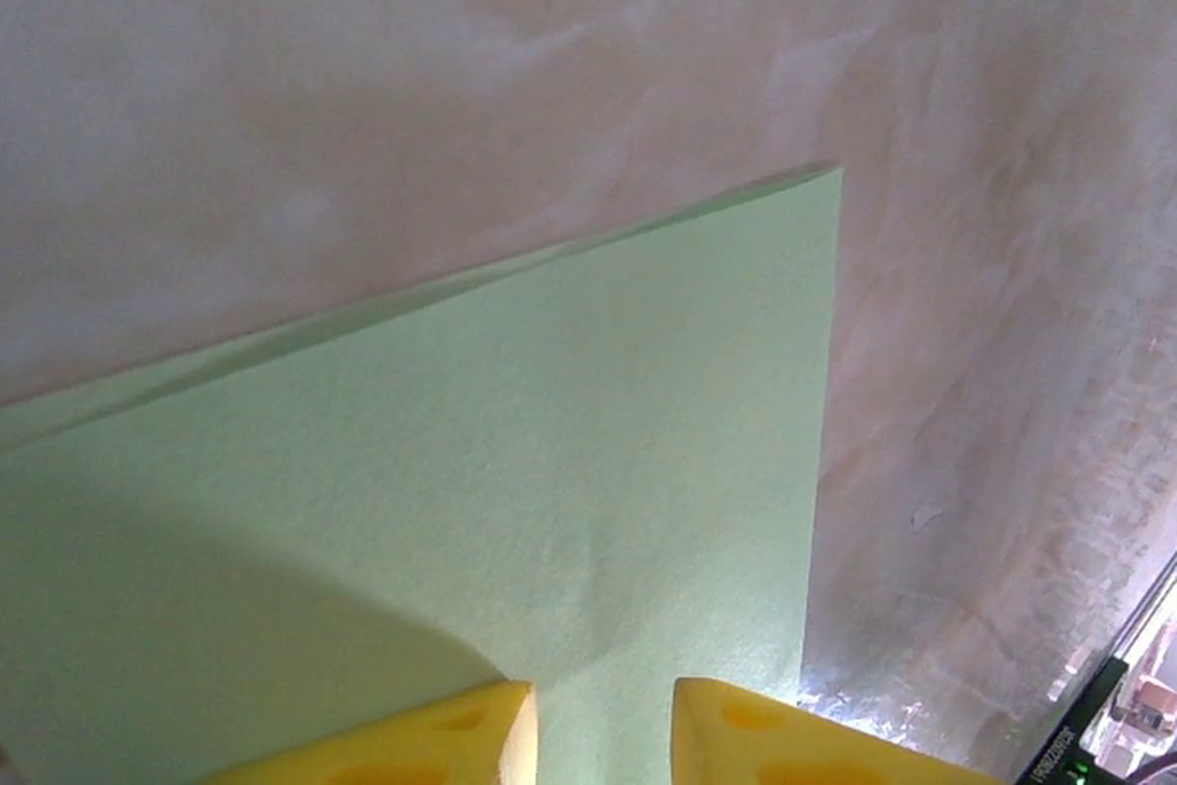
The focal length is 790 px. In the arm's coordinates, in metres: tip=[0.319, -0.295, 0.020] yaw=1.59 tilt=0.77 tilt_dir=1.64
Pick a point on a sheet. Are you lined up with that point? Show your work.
Sheet: at (526, 505)
Going straight down, the gripper lands at: (564, 688)
Gap right in the image ≈ -0.005 m
Gap up in the image ≈ 0.028 m
Image right, in the arm's axes = (cos(yaw), sin(yaw)) = (cos(1.59), sin(1.59)) = (-0.019, 1.000)
Image up, in the arm's axes = (-sin(yaw), cos(yaw)) = (-1.000, -0.019)
Move = gap right × image right + gap up × image up = -0.005 × (-0.019, 1.000) + 0.028 × (-1.000, -0.019) = (-0.028, -0.006) m
New position = tip + move = (0.319, -0.295) + (-0.028, -0.006) = (0.291, -0.301) m
Length of the move = √((-0.028)² + (-0.006)²) = 0.029 m
Lined up (within 0.02 m)? 0.029 ≥ 0.02, so no
